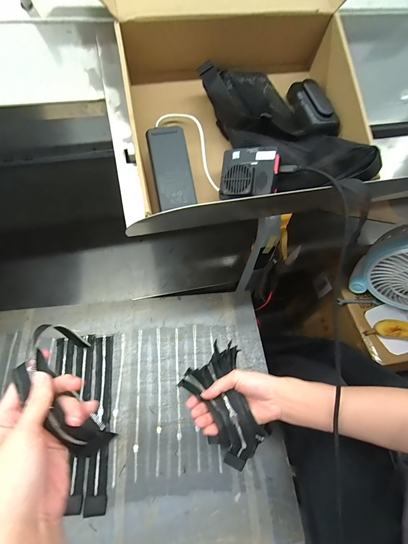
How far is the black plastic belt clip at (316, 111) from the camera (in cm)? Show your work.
Edge pixels: (305, 79), (335, 136)
True size ≈ 10.0 cm
Size in the image = √((335 − 305)² + (136 − 79)²) = 64 px
Focal length ≈ 260 px
Depth = focal length × true size / size in the image = 260 × 10.0 / 64 = 40.6 cm
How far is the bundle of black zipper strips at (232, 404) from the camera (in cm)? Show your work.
Edge pixels: (188, 368), (243, 467)
True size ≈ 17.3 cm
Size in the image = √((243 − 188)² + (467 − 368)²) = 113 px
Depth = focal length × true size / size in the image = 260 × 17.3 / 113 = 39.8 cm
